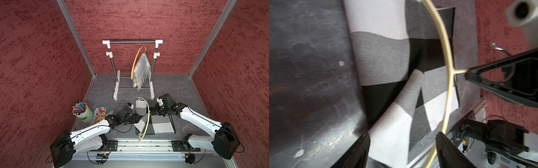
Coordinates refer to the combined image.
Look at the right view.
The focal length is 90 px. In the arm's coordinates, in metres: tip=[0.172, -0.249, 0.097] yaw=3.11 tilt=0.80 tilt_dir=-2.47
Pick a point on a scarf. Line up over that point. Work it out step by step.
Scarf: at (389, 130)
Spot straight below the gripper: (373, 116)
Offset right in the image ~ 0.015 m
Offset up in the image ~ -0.017 m
Image right, in the arm's axes = (cos(yaw), sin(yaw)) = (cos(3.11), sin(3.11)) = (-1.000, 0.032)
Image up, in the arm's axes = (-sin(yaw), cos(yaw)) = (-0.032, -1.000)
Move = offset right * image right + offset up * image up = 0.015 * (-1.000, 0.032) + (-0.017) * (-0.032, -1.000) = (-0.014, 0.017) m
Target = tip + move = (0.172, -0.249) + (-0.014, 0.017) = (0.158, -0.232) m
Length of the move = sqrt((-0.014)**2 + 0.017**2) = 0.022 m
Lined up before the move (within 0.02 m)? 0.022 >= 0.02, so no
